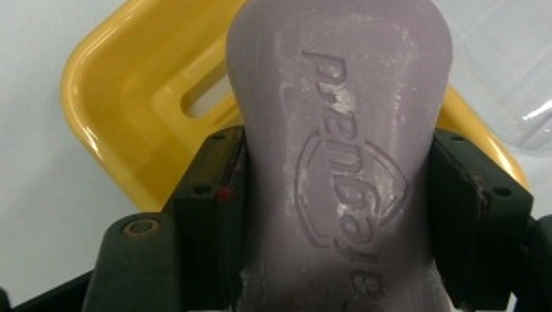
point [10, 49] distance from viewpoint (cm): 16.1
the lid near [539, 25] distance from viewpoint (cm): 14.6
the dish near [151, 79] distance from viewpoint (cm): 14.1
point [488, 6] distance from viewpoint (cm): 14.7
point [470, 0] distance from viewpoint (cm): 14.7
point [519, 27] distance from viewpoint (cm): 14.7
